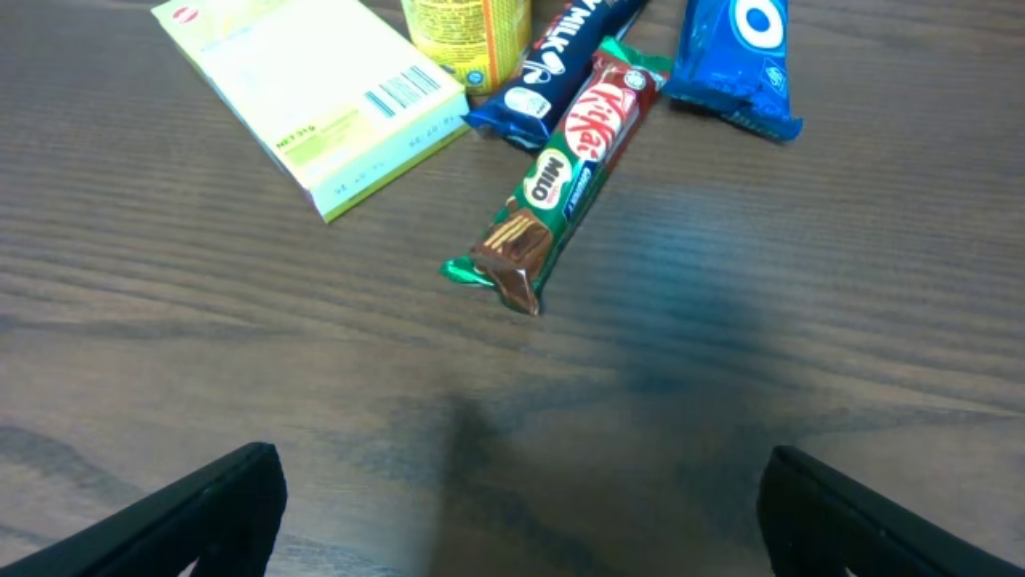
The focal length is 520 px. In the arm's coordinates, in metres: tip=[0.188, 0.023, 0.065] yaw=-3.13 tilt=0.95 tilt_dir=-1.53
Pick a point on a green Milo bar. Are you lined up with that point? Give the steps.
Green Milo bar: at (506, 263)
Where the gripper would land if lowered vertically: (522, 511)
Gap right in the picture ≈ -0.005 m
Gap up in the picture ≈ 0.079 m
Picture right, in the arm's axes = (cos(yaw), sin(yaw)) = (cos(-3.13), sin(-3.13)) = (-1.000, -0.012)
Picture up, in the arm's axes = (-sin(yaw), cos(yaw)) = (0.012, -1.000)
Move = gap right × picture right + gap up × picture up = -0.005 × (-1.000, -0.012) + 0.079 × (0.012, -1.000) = (0.006, -0.079) m
New position = tip + move = (0.188, 0.023) + (0.006, -0.079) = (0.194, -0.056) m
Length of the move = √(0.006² + (-0.079)²) = 0.079 m
Lined up (within 0.02 m)? 0.079 ≥ 0.02, so no
